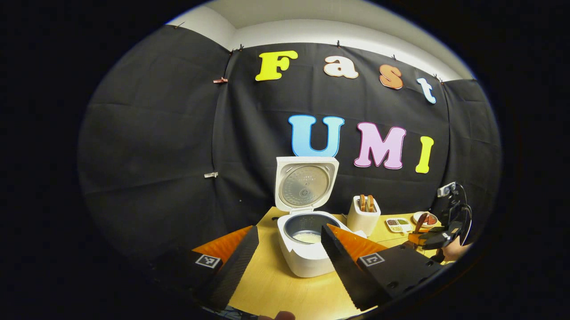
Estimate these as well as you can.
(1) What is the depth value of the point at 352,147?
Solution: roughly 78.4 cm
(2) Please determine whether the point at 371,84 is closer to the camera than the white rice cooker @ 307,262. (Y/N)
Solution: N
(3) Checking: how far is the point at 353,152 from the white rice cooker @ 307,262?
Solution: roughly 71.8 cm
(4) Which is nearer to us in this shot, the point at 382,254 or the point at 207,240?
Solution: the point at 382,254
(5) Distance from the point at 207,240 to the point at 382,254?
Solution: roughly 112.6 cm
